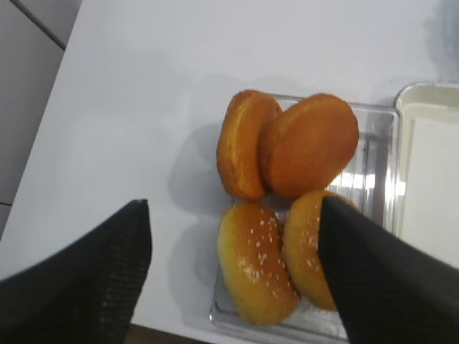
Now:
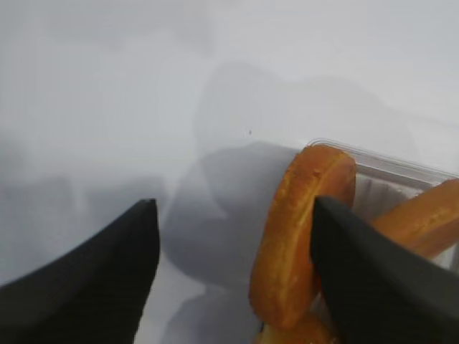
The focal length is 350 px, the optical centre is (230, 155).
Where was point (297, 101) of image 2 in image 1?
hidden
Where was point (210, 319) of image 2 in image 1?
[202, 239]
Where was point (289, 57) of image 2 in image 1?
[244, 69]
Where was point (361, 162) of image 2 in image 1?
hidden
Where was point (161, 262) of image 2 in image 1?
[166, 203]
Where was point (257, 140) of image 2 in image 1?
hidden
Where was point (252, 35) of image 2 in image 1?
[221, 59]
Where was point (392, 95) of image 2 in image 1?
[308, 84]
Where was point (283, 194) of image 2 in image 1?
[231, 106]
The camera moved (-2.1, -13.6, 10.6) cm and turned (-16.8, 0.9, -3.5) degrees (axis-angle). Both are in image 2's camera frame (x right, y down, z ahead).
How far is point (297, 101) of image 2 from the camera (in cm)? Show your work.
Match in image 1: hidden, so can't triangulate
Estimated depth ≈ 23.7 cm
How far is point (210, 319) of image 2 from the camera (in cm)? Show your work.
Match in image 1: (202, 239)
Lens distortion: small
Without the rotation = (202, 239) rotated by (16.8, -0.9, 3.5) degrees = (195, 133)
Disparity in y = 133 - 319 = -186 px
Pixels from centre = 133 - 155 = -22 px
Depth = (focal length · move down - pixels from centre · move ahead) / disparity = (350 · (-13.6) - (-22) · 10.6) / (-186) = (-4760 - (-233.2)) / (-186) = -4526.8 / (-186) = 24.3 cm
